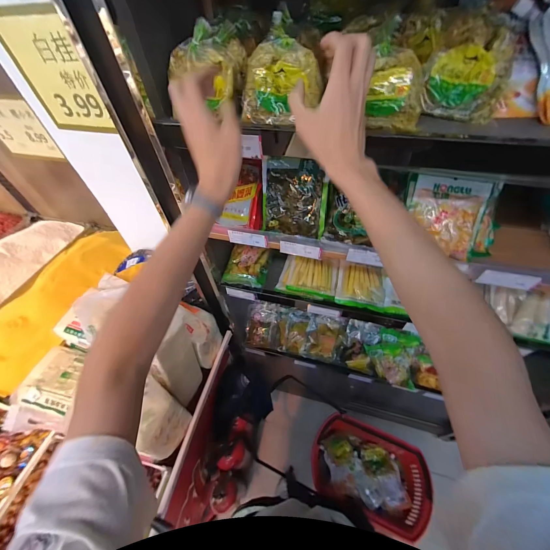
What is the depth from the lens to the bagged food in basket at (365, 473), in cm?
113.9
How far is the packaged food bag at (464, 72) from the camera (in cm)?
37.5
